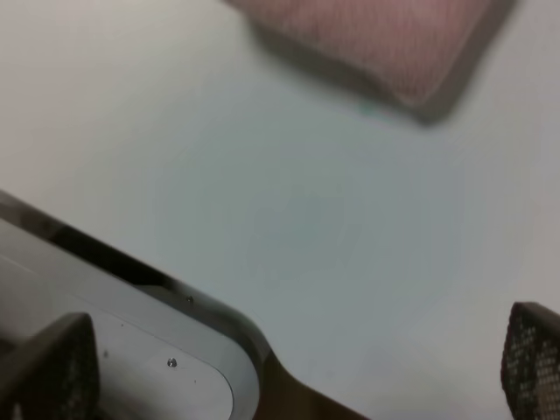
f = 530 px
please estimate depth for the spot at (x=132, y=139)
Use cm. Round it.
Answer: 35
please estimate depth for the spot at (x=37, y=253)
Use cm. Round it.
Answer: 37
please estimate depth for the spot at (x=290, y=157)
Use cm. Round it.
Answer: 34
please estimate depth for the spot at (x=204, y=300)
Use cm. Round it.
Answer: 36
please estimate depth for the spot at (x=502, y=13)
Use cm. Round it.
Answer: 32
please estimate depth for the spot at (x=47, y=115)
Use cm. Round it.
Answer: 35
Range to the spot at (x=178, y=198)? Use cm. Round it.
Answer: 35
